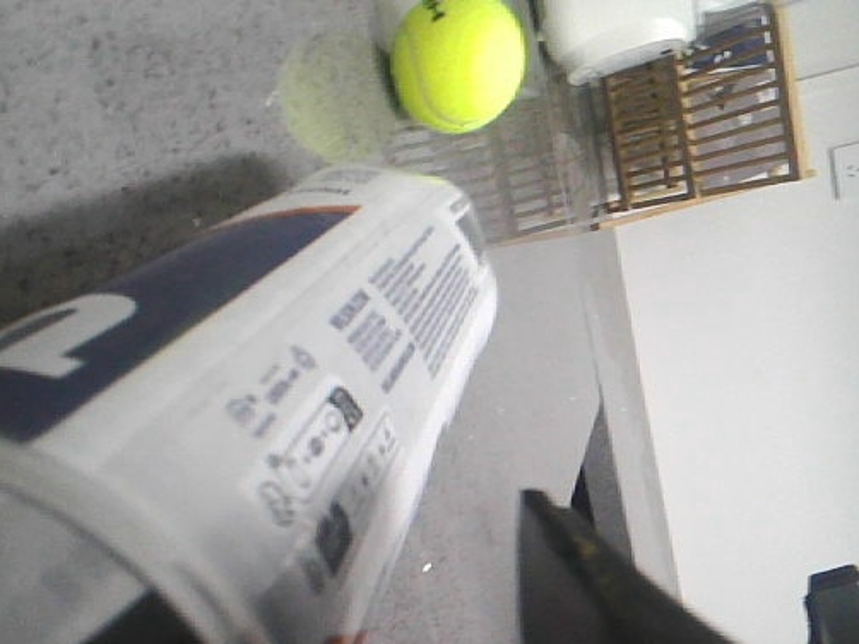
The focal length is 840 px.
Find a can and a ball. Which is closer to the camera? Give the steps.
Can: at (146, 495), depth ≈ 9.2 cm
Ball: at (457, 50), depth ≈ 38.8 cm
Depths: 9.2 < 38.8
Closer: can
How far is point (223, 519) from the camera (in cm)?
9.9
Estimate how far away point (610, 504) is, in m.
0.968
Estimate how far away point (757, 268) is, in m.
1.303
